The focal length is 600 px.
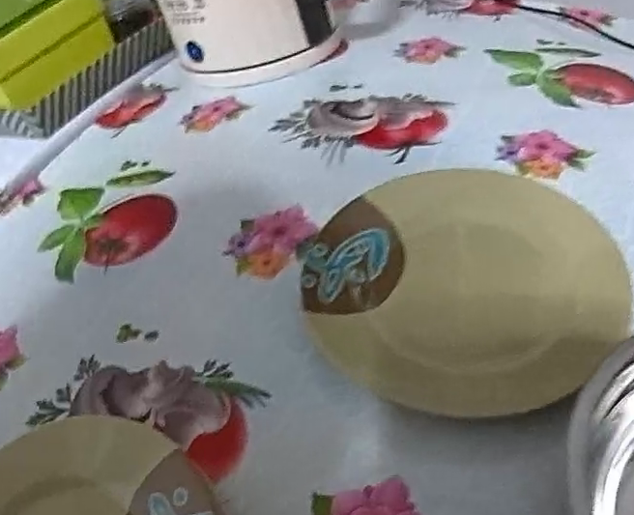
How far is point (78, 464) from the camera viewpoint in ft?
0.714

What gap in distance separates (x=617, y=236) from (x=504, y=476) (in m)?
0.150

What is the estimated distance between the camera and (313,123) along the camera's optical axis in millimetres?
410

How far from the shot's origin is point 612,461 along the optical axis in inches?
7.27

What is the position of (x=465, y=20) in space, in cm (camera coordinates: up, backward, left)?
(22.4, -51.2, -13.9)

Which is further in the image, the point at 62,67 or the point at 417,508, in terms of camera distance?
the point at 62,67

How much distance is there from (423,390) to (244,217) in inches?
6.55

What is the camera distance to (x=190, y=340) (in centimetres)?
28.3

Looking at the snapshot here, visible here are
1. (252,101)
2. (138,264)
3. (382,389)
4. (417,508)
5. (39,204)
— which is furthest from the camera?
(252,101)

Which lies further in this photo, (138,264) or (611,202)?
(138,264)

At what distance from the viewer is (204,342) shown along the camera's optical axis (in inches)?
11.07

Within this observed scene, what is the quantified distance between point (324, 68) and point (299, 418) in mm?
329

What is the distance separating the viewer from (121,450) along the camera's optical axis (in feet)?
0.706

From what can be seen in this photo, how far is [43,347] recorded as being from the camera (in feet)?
0.999

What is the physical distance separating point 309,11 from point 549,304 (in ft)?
1.066

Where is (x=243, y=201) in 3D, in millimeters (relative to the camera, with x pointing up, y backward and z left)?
(34, -358, 44)

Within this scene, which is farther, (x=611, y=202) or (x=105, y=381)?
(x=611, y=202)

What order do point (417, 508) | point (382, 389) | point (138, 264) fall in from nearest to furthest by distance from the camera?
point (417, 508), point (382, 389), point (138, 264)

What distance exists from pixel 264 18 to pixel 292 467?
0.356 metres

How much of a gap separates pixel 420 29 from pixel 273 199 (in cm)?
26.5

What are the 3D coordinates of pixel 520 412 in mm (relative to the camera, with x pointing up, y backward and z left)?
(-53, -203, -75)

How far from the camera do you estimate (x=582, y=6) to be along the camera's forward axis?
591 mm

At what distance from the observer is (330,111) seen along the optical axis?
1.373 feet
